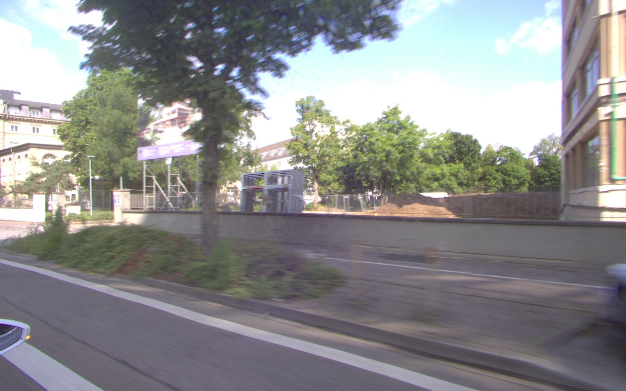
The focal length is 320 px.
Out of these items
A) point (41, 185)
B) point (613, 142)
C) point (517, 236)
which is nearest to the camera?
point (517, 236)

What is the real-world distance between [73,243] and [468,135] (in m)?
69.2

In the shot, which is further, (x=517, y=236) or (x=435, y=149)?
(x=435, y=149)

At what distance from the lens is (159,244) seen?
7.84 meters

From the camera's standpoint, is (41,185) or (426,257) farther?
(41,185)

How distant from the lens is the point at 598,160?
526 inches

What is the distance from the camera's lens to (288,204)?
500 inches

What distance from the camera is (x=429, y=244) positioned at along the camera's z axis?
27.0 ft

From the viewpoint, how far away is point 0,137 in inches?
2227

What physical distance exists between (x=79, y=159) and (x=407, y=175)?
37.3 metres

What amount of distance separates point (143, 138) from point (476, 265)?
15.8m

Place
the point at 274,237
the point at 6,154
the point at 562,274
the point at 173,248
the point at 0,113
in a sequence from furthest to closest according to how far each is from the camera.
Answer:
the point at 0,113 → the point at 6,154 → the point at 274,237 → the point at 173,248 → the point at 562,274

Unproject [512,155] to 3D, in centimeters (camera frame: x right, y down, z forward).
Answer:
(4478, -1001, 7209)

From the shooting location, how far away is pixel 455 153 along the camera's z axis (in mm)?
64160

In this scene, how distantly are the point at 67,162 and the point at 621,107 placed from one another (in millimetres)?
45371

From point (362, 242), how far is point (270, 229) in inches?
135

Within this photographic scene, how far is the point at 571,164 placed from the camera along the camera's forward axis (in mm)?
18605

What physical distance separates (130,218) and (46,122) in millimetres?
61805

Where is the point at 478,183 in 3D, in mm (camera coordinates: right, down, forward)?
(36491, -3806, 70758)

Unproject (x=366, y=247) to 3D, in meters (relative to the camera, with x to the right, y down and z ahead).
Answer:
(1.51, 1.27, 9.15)

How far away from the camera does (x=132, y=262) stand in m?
7.25

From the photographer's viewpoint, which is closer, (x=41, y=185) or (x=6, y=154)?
(x=41, y=185)

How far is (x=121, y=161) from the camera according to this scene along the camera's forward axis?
84.6 feet
